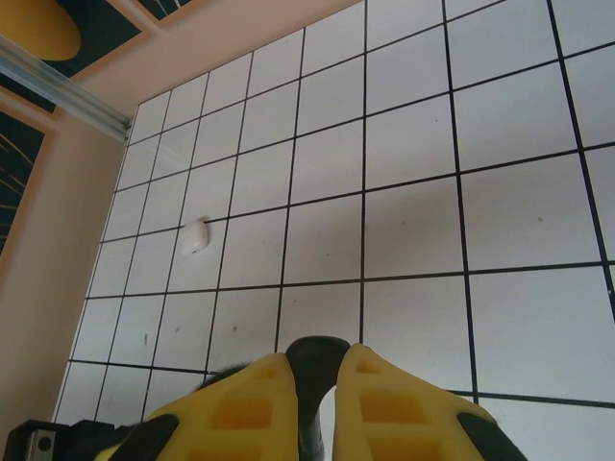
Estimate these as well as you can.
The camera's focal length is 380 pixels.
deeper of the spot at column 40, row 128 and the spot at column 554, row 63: The spot at column 40, row 128.
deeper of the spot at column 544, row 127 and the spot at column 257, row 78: The spot at column 257, row 78.
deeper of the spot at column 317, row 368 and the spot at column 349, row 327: The spot at column 349, row 327.
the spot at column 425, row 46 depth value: 0.441 m.
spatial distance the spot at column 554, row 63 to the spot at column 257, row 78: 0.402 m.
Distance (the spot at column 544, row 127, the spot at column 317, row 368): 0.354 m.
